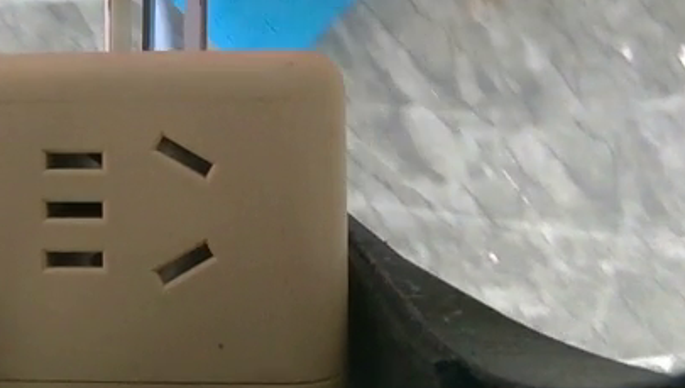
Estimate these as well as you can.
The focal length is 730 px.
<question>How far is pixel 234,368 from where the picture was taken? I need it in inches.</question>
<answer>3.7 inches.</answer>
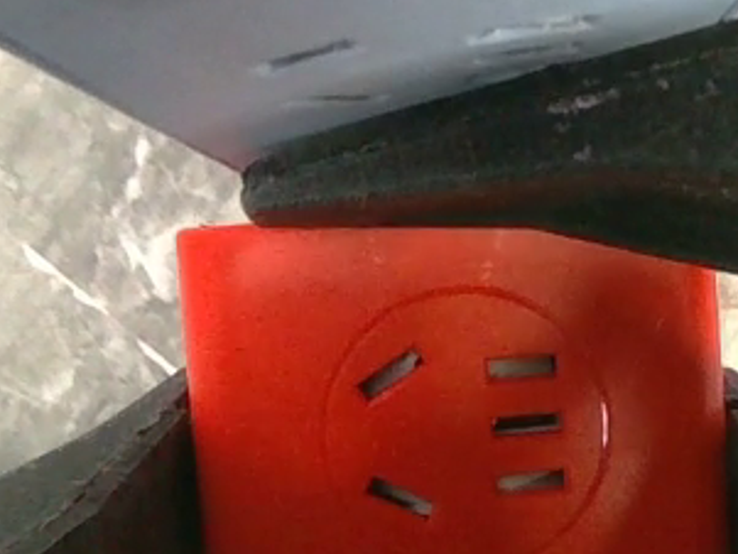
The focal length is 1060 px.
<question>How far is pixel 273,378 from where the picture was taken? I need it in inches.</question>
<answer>4.5 inches.</answer>
